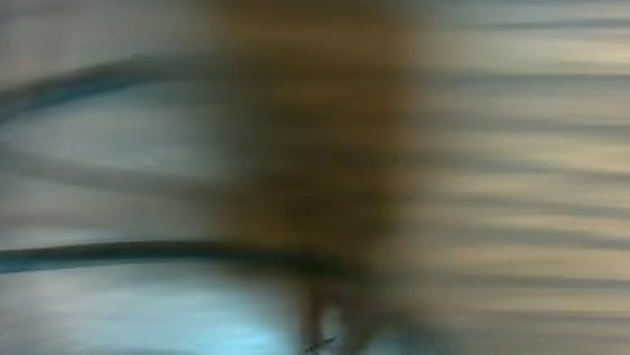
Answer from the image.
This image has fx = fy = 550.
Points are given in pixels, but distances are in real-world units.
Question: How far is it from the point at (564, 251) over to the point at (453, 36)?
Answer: 0.046 metres.

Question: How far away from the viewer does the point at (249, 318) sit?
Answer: 0.103 metres.

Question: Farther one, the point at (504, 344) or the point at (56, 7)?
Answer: The point at (504, 344).

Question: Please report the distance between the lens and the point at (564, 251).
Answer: 0.100 metres.

